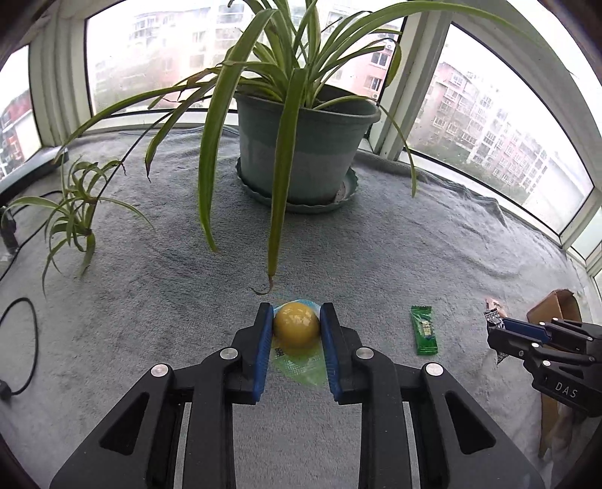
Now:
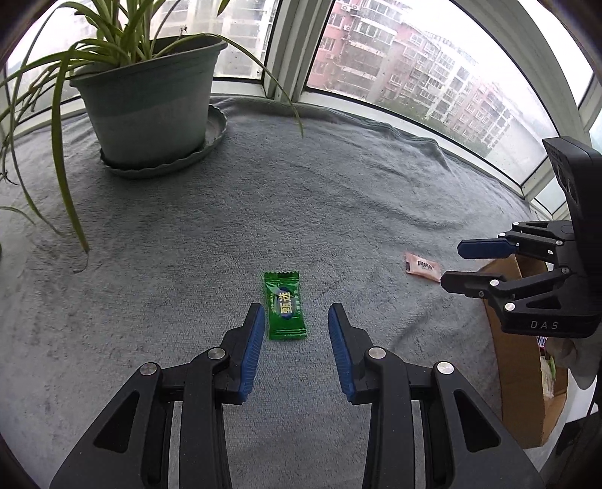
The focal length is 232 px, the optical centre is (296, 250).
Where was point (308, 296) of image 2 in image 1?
[436, 324]
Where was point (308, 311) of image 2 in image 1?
[437, 334]
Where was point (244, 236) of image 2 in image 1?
[392, 276]
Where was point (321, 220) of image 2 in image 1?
[436, 269]
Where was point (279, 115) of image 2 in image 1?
[385, 171]
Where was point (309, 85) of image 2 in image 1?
[404, 144]
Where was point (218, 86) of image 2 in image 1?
hidden
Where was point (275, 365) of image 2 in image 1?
hidden
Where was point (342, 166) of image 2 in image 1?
[440, 224]
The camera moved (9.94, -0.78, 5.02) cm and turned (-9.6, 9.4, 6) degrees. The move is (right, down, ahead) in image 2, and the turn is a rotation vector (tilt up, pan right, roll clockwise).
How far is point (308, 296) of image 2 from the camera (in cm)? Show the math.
Match in image 1: (436, 324)
Lens distortion: too large to triangulate
Depth by eye ≈ 16.5 cm
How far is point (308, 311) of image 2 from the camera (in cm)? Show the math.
Match in image 1: (437, 334)
Lens distortion: too large to triangulate
Depth by eye ≈ 15.9 cm
